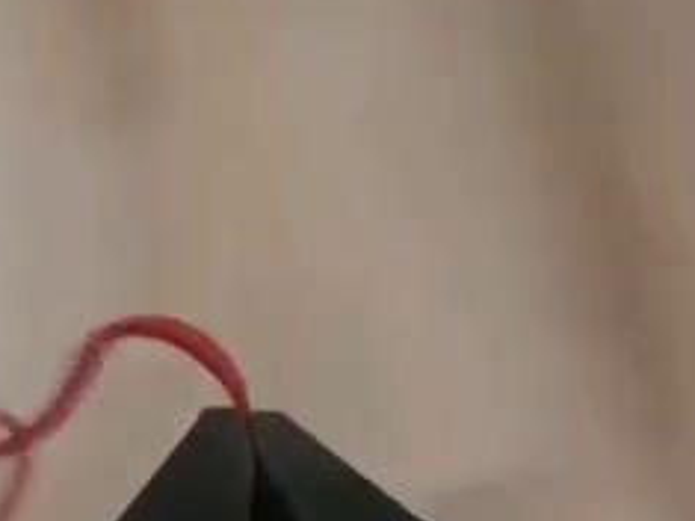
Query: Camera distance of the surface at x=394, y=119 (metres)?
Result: approximately 0.269 metres
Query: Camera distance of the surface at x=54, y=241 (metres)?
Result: approximately 0.225 metres
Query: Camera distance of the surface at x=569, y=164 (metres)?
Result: approximately 0.285 metres
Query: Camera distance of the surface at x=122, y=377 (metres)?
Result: approximately 0.222 metres
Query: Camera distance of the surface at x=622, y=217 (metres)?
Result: approximately 0.287 metres
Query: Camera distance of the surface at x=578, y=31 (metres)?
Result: approximately 0.300 metres
